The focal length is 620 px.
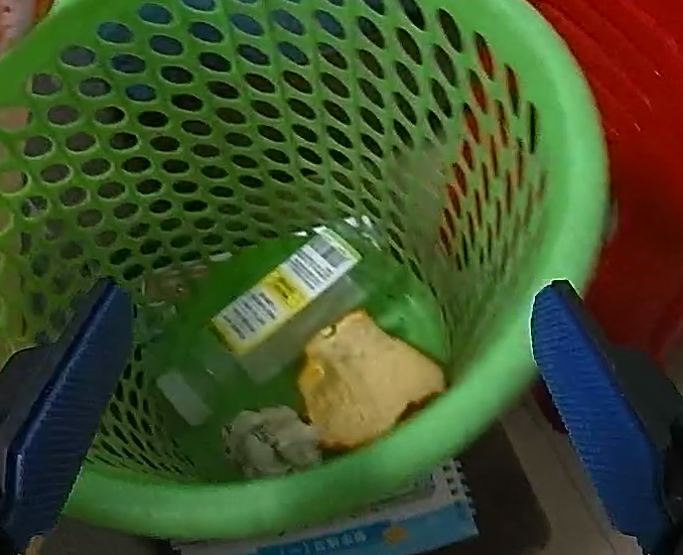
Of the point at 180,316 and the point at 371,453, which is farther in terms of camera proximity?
the point at 180,316

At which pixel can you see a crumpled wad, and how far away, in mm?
[272, 439], 363 mm

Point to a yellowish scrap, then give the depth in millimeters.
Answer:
(368, 382), 376 millimeters

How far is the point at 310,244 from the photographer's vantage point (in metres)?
0.403

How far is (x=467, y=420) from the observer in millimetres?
152

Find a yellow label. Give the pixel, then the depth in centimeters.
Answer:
[287,291], 39.0 centimeters

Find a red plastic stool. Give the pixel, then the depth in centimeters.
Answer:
[680,80], 35.9 centimeters

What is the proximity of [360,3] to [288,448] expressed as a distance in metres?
0.251

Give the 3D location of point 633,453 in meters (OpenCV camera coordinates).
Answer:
(0.040, 0.026, 0.078)

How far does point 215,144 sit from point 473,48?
0.177m

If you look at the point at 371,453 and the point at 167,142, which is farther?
the point at 167,142

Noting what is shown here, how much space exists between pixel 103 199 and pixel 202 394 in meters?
0.142

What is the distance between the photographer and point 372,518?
14.92 inches

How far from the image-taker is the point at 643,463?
0.075 metres

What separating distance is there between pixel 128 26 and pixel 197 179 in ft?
0.380

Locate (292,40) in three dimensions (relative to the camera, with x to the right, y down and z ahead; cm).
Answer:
(-2.6, -12.5, 31.3)

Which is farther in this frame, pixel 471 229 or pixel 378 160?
pixel 378 160

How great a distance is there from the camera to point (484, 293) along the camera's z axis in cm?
30.3

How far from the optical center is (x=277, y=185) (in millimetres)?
405

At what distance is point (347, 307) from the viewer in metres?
0.407

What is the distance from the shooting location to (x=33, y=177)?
27.7 centimetres
